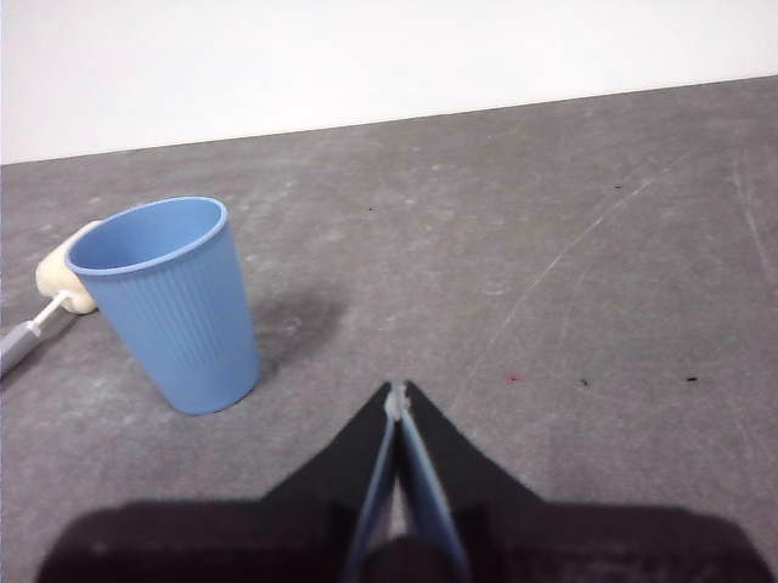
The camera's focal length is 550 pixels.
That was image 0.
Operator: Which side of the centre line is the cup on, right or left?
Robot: Left
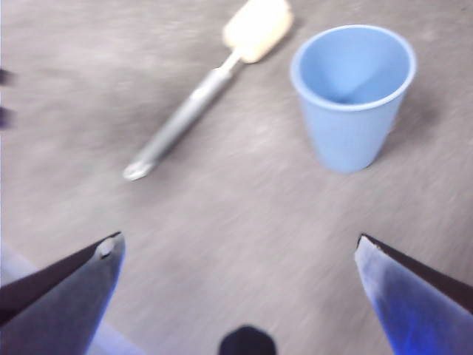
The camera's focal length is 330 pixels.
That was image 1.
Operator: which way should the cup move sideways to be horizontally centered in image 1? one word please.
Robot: Left
